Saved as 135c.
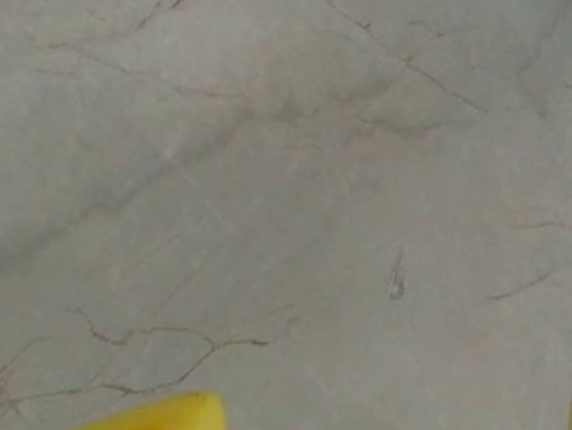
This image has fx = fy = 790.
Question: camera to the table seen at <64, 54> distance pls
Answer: 14.3 centimeters.

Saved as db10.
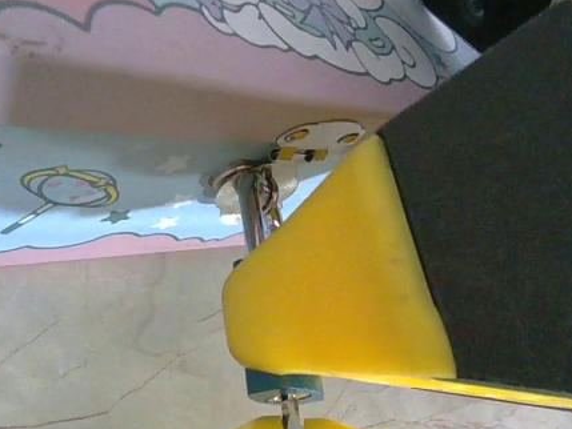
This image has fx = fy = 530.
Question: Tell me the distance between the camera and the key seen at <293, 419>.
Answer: 8.6 centimeters.

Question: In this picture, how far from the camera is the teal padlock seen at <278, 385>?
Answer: 8.7 centimeters.

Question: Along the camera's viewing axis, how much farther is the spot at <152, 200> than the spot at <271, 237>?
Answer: 2.5 centimeters.

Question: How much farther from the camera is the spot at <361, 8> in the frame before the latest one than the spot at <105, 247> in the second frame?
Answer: 5.4 centimeters.

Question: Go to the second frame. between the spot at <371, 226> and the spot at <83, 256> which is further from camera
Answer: The spot at <83, 256>.

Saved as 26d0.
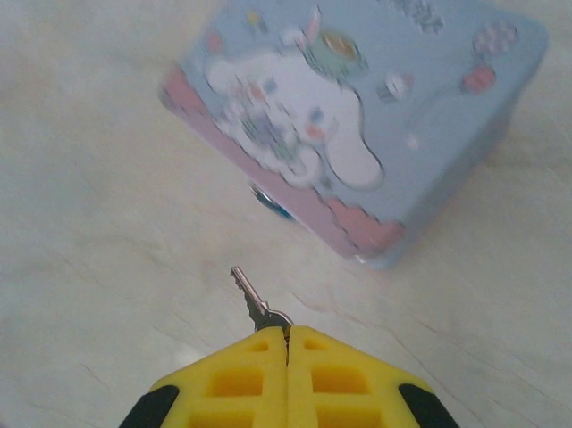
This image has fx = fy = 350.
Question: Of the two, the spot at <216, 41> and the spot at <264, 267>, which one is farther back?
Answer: The spot at <264, 267>.

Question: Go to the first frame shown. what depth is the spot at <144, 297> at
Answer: 15.1 centimeters.

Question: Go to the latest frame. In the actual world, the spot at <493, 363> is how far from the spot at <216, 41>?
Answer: 24.3 centimeters.

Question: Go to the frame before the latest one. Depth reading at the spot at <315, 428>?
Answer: 8.3 centimeters.

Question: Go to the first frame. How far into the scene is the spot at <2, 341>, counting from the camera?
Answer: 13.8 centimeters.

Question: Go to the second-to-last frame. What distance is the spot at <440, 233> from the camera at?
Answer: 6.6 centimeters.

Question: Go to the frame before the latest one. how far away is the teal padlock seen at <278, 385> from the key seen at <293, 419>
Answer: 0.6 centimeters.

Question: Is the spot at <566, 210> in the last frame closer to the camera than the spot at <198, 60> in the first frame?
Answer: No.

